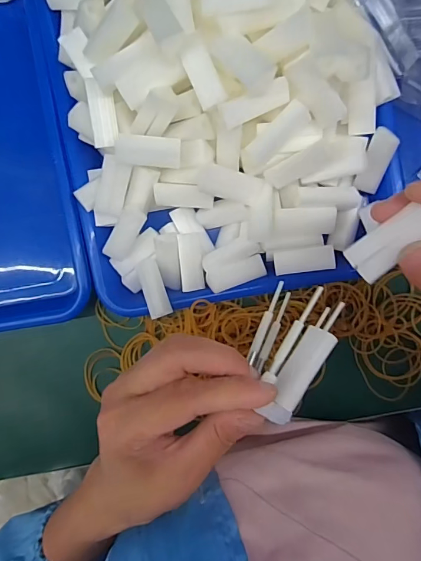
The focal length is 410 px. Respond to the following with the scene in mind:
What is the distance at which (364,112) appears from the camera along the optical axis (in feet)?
0.914

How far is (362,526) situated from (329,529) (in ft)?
0.062

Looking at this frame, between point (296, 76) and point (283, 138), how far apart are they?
38 millimetres

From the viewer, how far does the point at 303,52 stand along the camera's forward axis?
0.806 feet

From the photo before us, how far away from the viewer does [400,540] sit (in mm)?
226

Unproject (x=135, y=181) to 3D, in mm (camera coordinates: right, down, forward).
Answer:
(-57, -75, 309)

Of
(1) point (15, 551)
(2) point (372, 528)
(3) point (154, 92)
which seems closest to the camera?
(2) point (372, 528)

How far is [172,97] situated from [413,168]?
0.192 meters

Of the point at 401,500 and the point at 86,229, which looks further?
the point at 86,229

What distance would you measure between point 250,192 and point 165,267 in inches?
3.51

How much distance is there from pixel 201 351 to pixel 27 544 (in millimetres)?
232

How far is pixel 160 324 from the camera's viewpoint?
0.355 metres

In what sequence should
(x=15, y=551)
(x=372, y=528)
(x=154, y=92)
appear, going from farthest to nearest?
(x=15, y=551) > (x=154, y=92) > (x=372, y=528)

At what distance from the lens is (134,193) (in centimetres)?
31.1

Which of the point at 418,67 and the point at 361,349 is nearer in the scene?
the point at 418,67

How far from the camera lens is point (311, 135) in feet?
0.917

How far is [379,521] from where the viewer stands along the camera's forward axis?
0.770 ft

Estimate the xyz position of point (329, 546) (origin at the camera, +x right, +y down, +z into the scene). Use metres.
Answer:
(0.066, 0.146, 0.225)

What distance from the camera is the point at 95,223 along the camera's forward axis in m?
0.329

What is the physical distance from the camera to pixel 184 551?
229 mm

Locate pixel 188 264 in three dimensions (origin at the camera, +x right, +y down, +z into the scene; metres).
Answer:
(-0.017, -0.013, 0.317)

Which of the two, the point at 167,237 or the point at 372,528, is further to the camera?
the point at 167,237

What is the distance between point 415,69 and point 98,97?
224 mm
